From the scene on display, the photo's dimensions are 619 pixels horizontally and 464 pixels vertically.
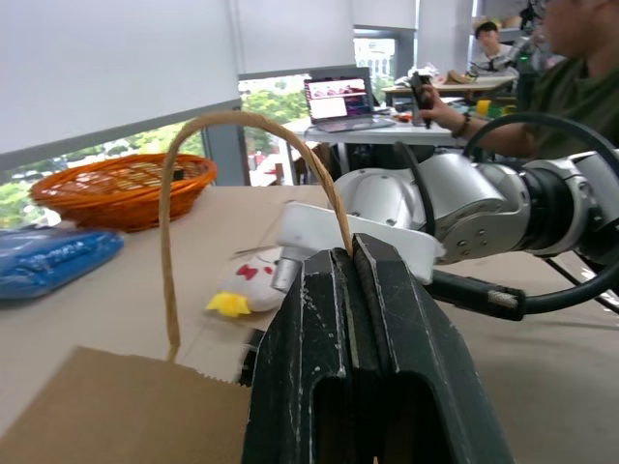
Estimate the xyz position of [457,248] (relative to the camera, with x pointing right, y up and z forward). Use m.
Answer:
(0.087, -0.009, 0.225)

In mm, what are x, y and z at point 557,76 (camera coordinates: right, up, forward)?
(605, 386, 924)

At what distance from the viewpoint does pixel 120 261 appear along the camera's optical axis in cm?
49.2

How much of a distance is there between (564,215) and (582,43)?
89.7cm

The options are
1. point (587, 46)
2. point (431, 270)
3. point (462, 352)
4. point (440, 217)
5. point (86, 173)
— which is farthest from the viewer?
point (587, 46)

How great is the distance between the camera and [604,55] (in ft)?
2.804

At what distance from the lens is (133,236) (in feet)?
1.849

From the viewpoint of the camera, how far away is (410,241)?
16.1cm

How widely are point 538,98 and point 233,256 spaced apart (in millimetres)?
900

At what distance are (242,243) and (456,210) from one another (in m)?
0.355

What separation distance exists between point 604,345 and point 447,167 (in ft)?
0.688

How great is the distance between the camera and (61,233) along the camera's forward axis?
1.534ft

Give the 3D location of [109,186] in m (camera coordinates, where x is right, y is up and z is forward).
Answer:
(-0.354, 0.086, 0.678)

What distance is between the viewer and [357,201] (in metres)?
0.209

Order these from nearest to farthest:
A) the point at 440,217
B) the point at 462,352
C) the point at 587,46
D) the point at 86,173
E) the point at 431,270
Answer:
the point at 462,352, the point at 431,270, the point at 440,217, the point at 86,173, the point at 587,46

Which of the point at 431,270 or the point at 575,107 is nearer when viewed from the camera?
the point at 431,270

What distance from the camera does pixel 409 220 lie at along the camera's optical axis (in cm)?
20.1

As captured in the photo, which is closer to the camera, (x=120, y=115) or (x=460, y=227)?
(x=460, y=227)

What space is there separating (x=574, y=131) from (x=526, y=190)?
0.062 m

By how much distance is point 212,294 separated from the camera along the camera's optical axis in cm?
40.6

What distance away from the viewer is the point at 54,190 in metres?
0.585

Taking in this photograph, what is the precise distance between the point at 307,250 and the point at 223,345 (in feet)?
0.702

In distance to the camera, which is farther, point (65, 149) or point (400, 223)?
point (65, 149)
